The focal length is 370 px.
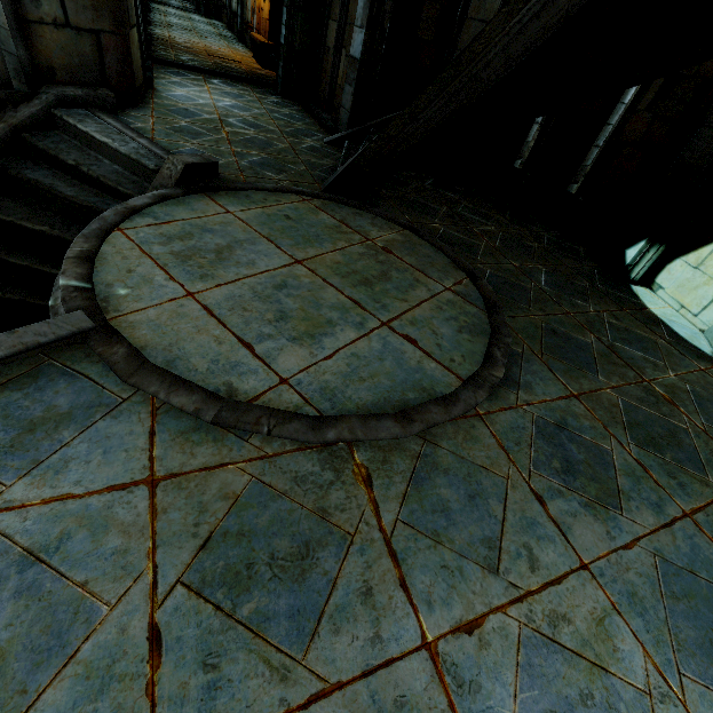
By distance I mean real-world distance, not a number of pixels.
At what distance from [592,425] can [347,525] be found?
1.95 meters

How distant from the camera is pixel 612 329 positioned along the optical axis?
146 inches

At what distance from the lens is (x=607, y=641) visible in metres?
1.58

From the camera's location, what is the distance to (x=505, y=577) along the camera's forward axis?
1675 millimetres

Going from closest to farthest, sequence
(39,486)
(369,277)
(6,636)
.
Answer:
1. (6,636)
2. (39,486)
3. (369,277)

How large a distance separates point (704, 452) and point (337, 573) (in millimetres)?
2842

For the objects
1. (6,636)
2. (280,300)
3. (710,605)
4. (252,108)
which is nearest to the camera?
(6,636)

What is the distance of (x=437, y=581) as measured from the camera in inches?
62.8

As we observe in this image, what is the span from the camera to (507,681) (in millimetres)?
1394

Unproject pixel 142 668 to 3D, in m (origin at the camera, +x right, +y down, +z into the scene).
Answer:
(-0.70, 1.02, 1.20)

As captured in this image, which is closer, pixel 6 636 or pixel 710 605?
pixel 6 636

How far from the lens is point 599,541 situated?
6.28 ft

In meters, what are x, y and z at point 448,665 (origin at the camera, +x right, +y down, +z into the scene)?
(0.35, 1.17, 1.39)

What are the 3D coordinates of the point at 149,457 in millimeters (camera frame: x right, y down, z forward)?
(-958, 465, 1707)

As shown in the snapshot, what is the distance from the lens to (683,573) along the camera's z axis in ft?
6.20

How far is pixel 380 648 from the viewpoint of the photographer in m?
1.38

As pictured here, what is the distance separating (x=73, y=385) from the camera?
1887mm

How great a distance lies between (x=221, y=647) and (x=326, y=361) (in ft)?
5.03

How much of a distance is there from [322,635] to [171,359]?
1594 millimetres

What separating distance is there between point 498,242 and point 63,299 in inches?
180

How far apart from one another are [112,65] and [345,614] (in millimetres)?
6662

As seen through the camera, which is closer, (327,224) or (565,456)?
(565,456)

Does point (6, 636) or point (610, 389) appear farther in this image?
point (610, 389)
